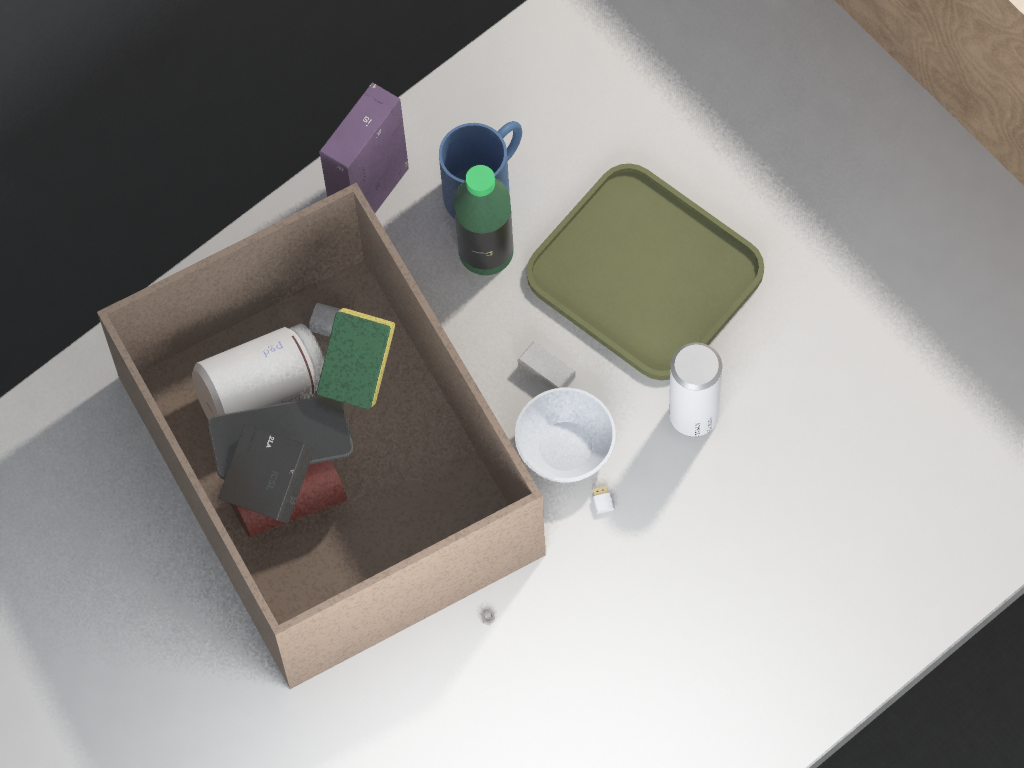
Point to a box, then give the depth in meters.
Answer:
(266, 473), 3.585 meters

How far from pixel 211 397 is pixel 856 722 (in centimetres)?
74.4

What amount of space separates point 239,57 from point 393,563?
2.344 feet

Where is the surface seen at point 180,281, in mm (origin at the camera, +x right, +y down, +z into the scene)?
(-341, -105, 3636)

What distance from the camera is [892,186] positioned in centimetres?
383.6

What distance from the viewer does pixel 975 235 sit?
3.810 m

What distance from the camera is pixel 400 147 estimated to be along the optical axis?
3.796 meters

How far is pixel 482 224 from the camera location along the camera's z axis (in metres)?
3.694

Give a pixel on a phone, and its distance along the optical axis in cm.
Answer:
(289, 422), 363.4 cm

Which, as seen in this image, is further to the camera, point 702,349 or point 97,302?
point 97,302

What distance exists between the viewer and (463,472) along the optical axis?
3716 mm

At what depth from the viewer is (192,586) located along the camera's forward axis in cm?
367.7

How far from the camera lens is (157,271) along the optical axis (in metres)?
4.349

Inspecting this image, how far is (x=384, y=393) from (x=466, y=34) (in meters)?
0.838

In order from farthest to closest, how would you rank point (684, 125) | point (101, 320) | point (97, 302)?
1. point (97, 302)
2. point (684, 125)
3. point (101, 320)

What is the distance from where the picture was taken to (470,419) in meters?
3.663

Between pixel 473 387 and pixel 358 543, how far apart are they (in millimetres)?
234

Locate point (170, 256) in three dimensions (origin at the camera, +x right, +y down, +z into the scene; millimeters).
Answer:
(-420, -157, 4342)
